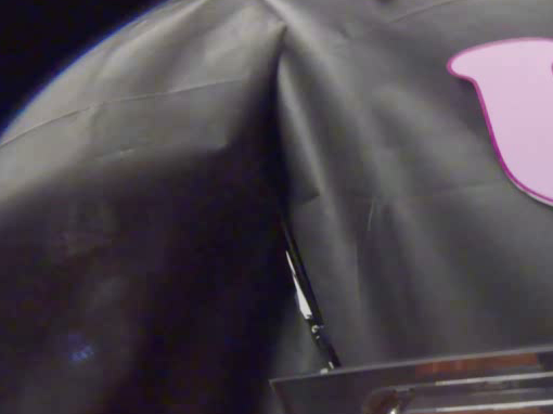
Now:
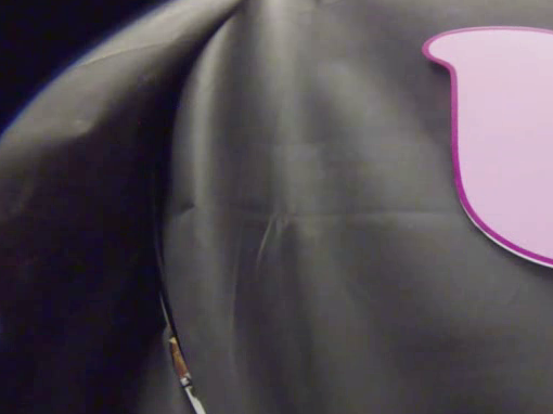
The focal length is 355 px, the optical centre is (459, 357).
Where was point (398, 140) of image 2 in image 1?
[451, 138]
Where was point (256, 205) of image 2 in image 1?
[360, 195]
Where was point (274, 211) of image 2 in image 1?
[373, 197]
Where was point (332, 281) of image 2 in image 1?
[425, 242]
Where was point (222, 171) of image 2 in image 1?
[329, 173]
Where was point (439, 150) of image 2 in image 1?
[482, 141]
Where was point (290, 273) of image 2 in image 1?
[393, 240]
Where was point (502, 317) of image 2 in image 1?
out of view
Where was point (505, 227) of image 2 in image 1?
[543, 187]
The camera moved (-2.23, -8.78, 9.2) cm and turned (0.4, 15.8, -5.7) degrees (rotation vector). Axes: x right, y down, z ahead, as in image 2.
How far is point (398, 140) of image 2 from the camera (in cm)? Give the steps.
In image 1: (451, 138)
Lens distortion: too large to triangulate
Depth ≈ 24.6 cm
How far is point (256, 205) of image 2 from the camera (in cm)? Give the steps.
In image 1: (360, 195)
Lens distortion: too large to triangulate
Depth ≈ 23.4 cm
